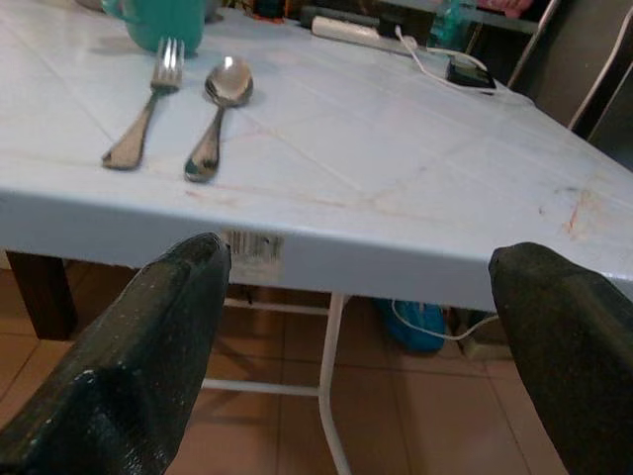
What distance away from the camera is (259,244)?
21.5 cm

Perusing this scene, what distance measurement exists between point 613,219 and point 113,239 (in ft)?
1.148

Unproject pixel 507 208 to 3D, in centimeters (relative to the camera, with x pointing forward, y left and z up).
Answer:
(28.4, -13.6, 1.5)

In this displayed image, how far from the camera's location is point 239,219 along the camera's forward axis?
8.23 inches

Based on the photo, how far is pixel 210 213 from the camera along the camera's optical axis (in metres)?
0.207

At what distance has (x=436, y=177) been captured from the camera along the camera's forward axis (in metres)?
0.302

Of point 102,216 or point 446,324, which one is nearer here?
point 102,216

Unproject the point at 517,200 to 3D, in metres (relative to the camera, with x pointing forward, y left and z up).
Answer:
(0.299, -0.151, 0.022)

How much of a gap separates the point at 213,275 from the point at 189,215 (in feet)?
0.414

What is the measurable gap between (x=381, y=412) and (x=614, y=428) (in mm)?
949

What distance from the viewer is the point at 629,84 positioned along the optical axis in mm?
724

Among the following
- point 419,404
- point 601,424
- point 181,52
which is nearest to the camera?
point 601,424

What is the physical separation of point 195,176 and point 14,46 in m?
0.283

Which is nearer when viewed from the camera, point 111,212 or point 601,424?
point 601,424

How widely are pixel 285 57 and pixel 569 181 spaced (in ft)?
1.189

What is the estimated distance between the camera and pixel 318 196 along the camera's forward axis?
0.799 feet

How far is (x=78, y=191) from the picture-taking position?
0.197m

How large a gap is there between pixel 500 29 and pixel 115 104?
949mm

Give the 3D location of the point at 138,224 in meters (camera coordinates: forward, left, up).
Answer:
(0.204, 0.092, 0.003)

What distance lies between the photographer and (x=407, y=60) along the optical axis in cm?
69.1

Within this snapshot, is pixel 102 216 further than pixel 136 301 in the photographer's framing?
Yes

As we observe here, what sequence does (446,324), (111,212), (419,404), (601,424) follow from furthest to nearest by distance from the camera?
(446,324)
(419,404)
(111,212)
(601,424)

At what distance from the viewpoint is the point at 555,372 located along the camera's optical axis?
74 mm
